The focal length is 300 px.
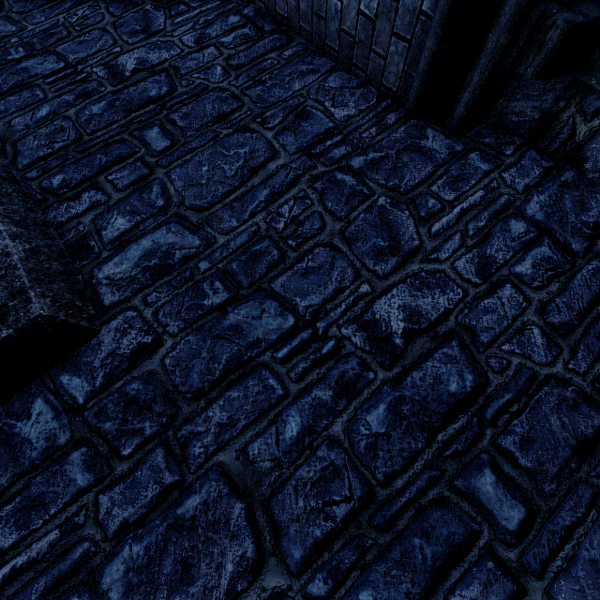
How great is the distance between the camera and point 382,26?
93.3 inches

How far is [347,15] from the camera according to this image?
2.54 metres

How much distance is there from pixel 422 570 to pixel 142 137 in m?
3.63

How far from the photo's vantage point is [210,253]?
7.24ft

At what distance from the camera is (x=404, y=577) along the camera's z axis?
59.7 inches

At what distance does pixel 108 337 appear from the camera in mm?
1998

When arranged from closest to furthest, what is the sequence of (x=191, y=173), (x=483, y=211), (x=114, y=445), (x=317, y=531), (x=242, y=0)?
1. (x=317, y=531)
2. (x=114, y=445)
3. (x=483, y=211)
4. (x=191, y=173)
5. (x=242, y=0)

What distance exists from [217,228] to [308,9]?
234cm

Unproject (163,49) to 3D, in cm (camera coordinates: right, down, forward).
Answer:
(-140, -257, 307)

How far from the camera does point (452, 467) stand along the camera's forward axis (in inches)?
66.3

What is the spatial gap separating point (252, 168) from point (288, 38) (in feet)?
5.66

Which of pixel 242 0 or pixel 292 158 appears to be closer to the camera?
pixel 292 158

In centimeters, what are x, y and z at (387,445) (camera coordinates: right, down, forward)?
(51, 84, 173)

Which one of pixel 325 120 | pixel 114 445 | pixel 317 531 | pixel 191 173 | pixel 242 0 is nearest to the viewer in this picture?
pixel 317 531

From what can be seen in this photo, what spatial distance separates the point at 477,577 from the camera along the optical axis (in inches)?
59.4

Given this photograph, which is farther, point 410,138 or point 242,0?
point 242,0

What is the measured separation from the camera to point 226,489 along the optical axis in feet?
5.48

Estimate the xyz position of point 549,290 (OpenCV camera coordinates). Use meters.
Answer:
(1.70, -0.07, 2.04)

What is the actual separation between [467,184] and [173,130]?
253 centimetres

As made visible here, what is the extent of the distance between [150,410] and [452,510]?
5.92 ft

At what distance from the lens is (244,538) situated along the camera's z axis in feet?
5.21

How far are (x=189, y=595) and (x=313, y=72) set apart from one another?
3.99 metres
